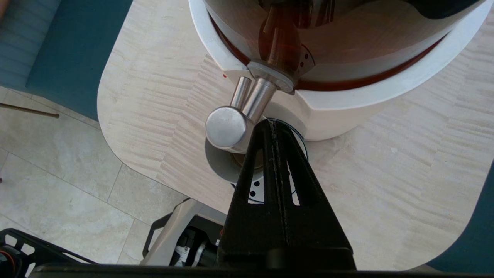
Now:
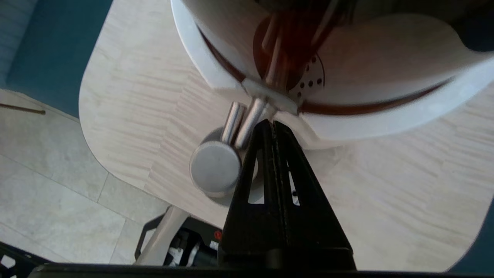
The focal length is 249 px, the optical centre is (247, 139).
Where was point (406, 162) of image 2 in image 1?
[401, 152]
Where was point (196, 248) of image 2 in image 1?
[202, 246]
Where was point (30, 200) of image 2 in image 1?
[42, 200]
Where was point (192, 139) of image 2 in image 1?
[201, 132]
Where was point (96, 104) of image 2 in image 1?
[113, 100]
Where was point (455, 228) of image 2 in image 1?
[448, 213]
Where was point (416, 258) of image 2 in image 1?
[412, 243]
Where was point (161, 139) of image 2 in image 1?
[172, 132]
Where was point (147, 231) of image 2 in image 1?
[155, 230]
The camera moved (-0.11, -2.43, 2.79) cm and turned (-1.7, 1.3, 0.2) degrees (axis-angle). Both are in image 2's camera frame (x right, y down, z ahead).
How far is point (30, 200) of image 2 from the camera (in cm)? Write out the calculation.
Match in image 1: (42, 200)
Lens distortion: small
With the camera's turn undone = (42, 200) rotated by (1.7, -1.3, -0.2) degrees = (34, 194)
Parallax in y = 194 - 200 = -6 px, too small to triangulate
Depth by eye: about 135.8 cm
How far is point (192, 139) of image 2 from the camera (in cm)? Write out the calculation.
Match in image 1: (201, 132)
Lens distortion: small
With the camera's turn undone = (201, 132) rotated by (1.7, -1.3, -0.2) degrees = (195, 125)
Parallax in y = 125 - 139 = -14 px
Pixels from centre = 125 - 139 = -14 px
Depth = (focal length * move down - pixels from centre * move ahead) / parallax = (249 * (-2.43) - (-14) * 2.79) / (-14) = (-605.07 - (-39.06)) / (-14) = -566.01 / (-14) = 40.4 cm
